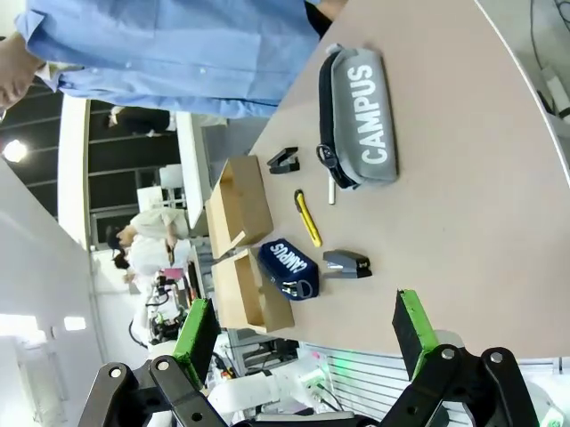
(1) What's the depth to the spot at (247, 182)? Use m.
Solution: 0.93 meters
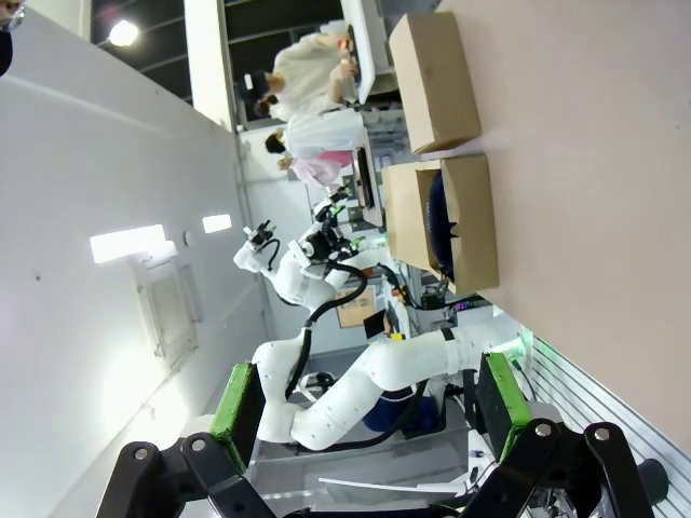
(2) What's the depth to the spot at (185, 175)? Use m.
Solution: 3.62 meters
